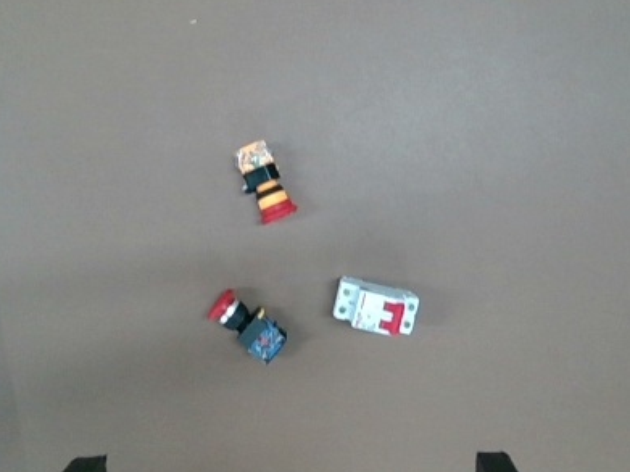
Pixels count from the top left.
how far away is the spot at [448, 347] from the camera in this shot 64.7cm
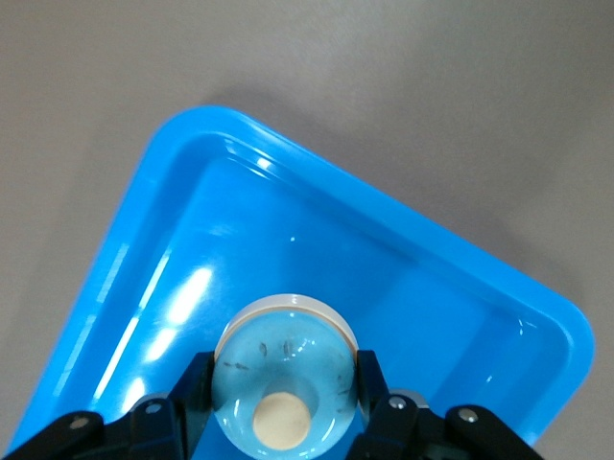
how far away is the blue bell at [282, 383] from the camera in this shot 13.1cm
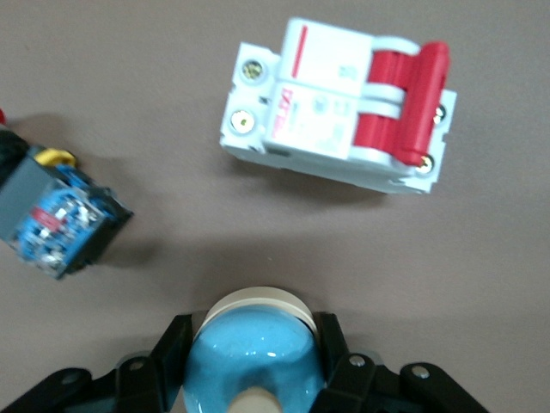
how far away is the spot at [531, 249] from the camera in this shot 15.6cm
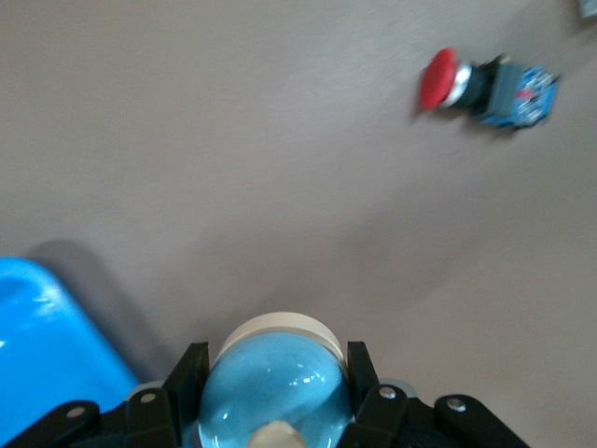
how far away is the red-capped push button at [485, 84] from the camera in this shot 23.2cm
